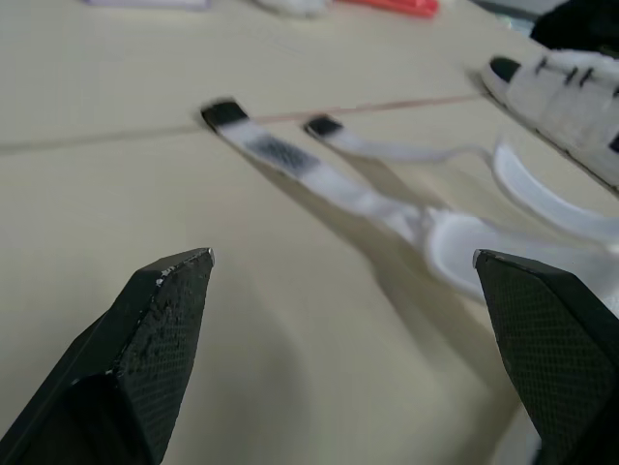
Of the point at (431, 371) and the point at (566, 282), which sits deeper in the scene?
point at (431, 371)

Quick one: how much further out is the point at (457, 434) than the point at (158, 392)? I need it in inches. Number only.
2.5

How far into the scene is the point at (383, 201), counting from the camera? I need it in inches. Number only.
8.1

Which one is more in the foreground, the point at (547, 432) or the point at (587, 128)?
point at (547, 432)

I'm wondering how far the point at (158, 392) is from the point at (566, 282). I need it in inches. Number only.
3.1

